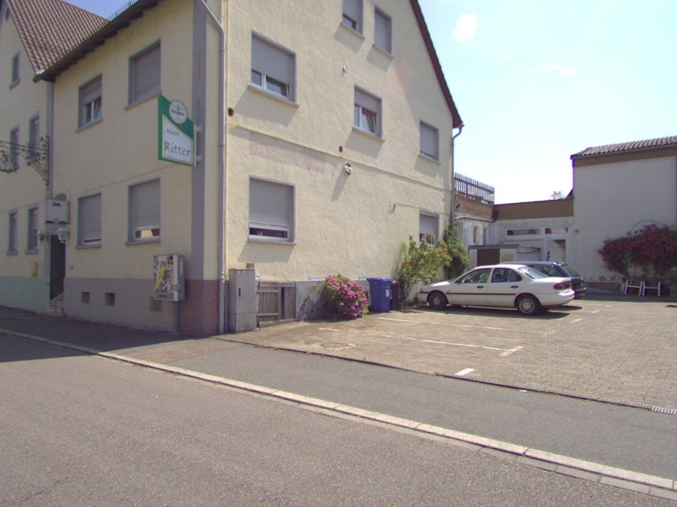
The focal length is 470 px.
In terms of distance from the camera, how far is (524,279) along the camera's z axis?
13893 millimetres

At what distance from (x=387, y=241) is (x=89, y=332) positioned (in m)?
9.65

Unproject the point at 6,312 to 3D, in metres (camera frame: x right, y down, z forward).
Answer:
(-12.53, 2.16, 16.81)

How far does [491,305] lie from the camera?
1453 cm

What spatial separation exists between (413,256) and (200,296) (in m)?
8.12

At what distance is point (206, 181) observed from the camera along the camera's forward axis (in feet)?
33.9

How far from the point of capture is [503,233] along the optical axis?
24.3 metres

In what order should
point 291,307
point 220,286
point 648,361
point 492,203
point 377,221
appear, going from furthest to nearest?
point 492,203 > point 377,221 > point 291,307 > point 220,286 > point 648,361

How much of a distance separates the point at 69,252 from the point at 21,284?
14.9ft

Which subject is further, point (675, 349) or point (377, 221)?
point (377, 221)

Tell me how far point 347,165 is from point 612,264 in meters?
13.9

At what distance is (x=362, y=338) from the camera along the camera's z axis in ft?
33.2

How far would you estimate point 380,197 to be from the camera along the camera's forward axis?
16.1 meters

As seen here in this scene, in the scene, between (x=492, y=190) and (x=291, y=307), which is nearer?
(x=291, y=307)

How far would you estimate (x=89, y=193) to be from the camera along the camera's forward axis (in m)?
13.9

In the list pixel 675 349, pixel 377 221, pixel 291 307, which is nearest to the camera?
pixel 675 349

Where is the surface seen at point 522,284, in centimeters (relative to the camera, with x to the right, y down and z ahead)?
(517, 85, 1394)

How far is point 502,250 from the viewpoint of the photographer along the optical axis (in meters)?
21.0

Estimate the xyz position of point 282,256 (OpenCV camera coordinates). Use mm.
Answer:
(-1470, 83, 12191)

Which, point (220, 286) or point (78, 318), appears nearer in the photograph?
point (220, 286)

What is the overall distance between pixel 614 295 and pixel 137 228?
60.8ft

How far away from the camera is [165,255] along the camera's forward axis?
11.2 meters

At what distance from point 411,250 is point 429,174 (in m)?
4.05
